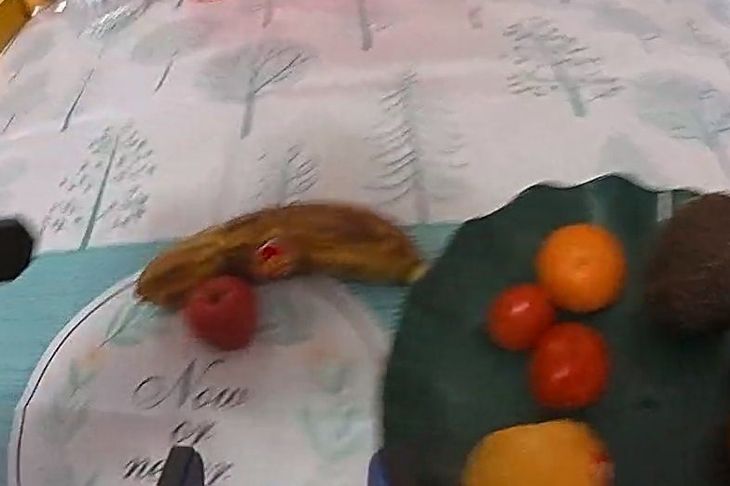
Hit the avocado sideways toward the farthest side edge of the frame. Which way is that, right or left?
=> left
Suppose someone mistakenly exchanged the positions of the avocado and the browned banana. Would the browned banana end up on the right or left of the avocado from this camera's view?
=> right
